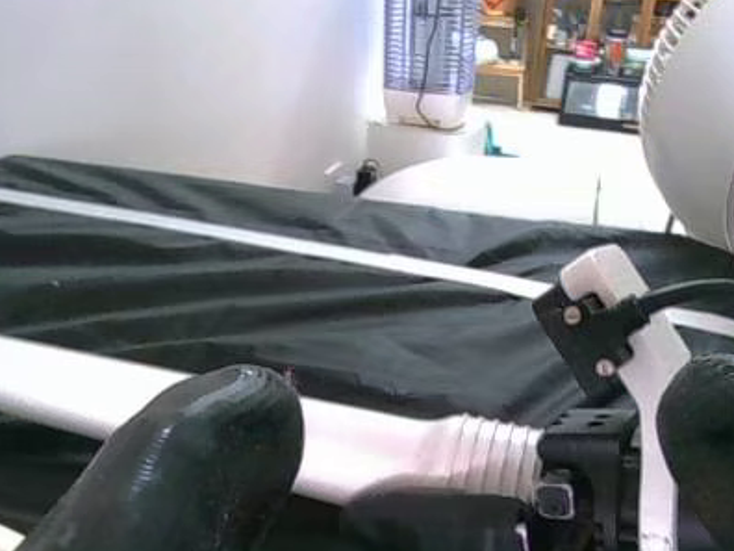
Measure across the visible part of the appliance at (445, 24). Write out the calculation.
Real size: about 16.1 cm
Edges: (386, 23), (477, 25)
Apparent size = sqrt((477 - 386)^2 + (25 - 23)^2) = 91 px
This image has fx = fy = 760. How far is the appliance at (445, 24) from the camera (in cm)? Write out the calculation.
Distance from the camera = focal length * real size / apparent size = 760 * 16.1 / 91 = 134.5 cm
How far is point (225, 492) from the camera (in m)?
0.07
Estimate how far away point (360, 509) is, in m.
0.29
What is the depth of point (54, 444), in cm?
38.6
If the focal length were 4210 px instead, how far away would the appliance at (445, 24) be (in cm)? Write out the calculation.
Distance from the camera = focal length * real size / apparent size = 4210 * 16.1 / 91 = 744.8 cm
